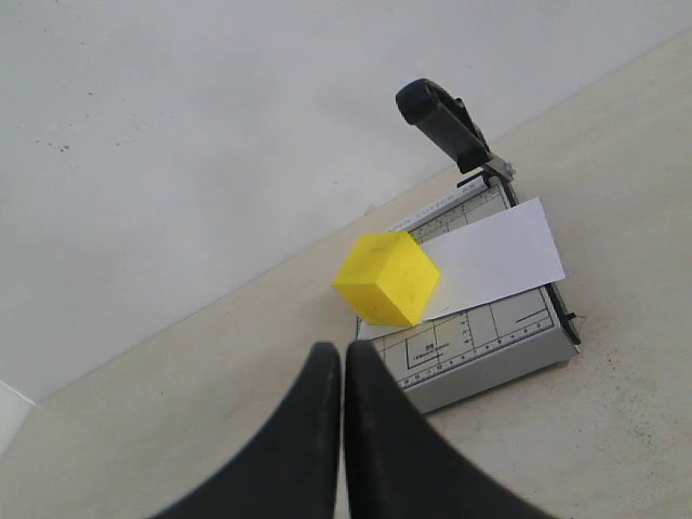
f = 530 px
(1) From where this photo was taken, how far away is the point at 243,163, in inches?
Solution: About 28.1 in.
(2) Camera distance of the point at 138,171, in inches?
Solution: I'd estimate 28.7 in.
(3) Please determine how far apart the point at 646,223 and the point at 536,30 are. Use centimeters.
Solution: ~27.5 cm
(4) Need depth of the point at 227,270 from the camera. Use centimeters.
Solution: Maybe 82.5 cm.
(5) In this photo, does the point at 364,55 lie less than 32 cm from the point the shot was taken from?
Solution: No.
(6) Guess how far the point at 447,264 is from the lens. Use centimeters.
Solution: The point at 447,264 sits about 49.2 cm away.
